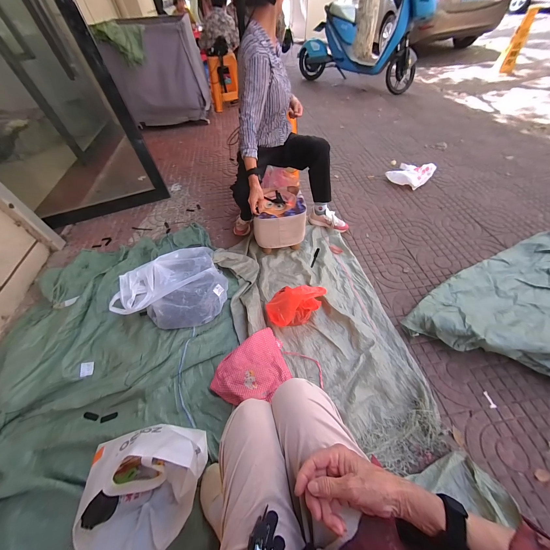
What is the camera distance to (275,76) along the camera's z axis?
93.8cm

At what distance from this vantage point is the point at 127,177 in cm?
167.7

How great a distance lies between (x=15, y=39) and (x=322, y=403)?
2.51 meters

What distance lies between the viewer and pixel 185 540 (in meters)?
0.60

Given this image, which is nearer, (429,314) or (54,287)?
(429,314)

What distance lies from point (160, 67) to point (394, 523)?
2798mm

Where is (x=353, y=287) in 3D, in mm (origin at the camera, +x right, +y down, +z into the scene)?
(357, 59, 1062)

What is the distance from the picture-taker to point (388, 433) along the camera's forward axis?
0.73m

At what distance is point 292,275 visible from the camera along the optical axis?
1.12m

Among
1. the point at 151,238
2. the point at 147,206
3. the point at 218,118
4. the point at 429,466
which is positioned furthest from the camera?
the point at 218,118

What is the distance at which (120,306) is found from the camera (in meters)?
0.89

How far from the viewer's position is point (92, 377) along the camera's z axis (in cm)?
86.6

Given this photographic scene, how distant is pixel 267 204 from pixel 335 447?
964mm

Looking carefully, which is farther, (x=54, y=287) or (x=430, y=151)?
(x=430, y=151)

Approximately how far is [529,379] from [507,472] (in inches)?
12.80

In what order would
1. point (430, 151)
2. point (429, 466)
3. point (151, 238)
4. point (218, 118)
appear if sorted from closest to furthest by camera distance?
point (429, 466), point (151, 238), point (430, 151), point (218, 118)

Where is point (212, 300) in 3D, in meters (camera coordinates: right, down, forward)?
(-0.265, 0.109, 0.989)

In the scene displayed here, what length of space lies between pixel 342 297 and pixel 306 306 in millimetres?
181

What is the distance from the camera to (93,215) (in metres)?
1.43

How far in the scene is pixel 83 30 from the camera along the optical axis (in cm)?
92.2

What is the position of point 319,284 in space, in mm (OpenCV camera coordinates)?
(204, 43, 1064)

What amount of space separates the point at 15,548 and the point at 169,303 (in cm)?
70.1

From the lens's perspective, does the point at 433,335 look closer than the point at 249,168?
Yes
